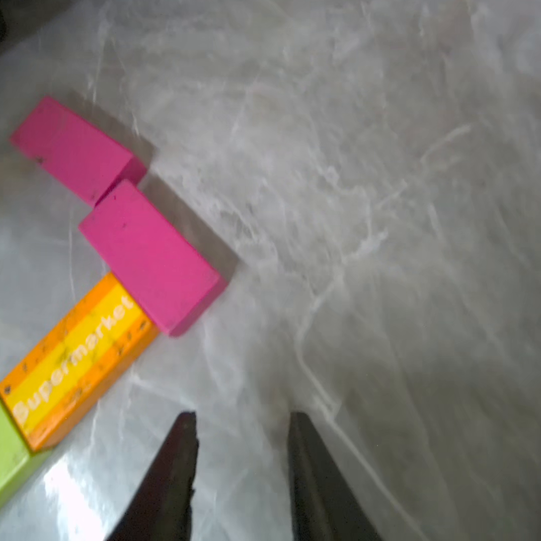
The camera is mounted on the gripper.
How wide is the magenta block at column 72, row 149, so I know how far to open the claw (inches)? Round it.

1 in

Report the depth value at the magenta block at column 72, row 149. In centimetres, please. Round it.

15 cm

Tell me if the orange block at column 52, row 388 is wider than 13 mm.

yes

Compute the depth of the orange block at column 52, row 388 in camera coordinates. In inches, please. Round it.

5 in

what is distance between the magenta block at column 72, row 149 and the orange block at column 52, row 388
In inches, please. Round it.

4 in

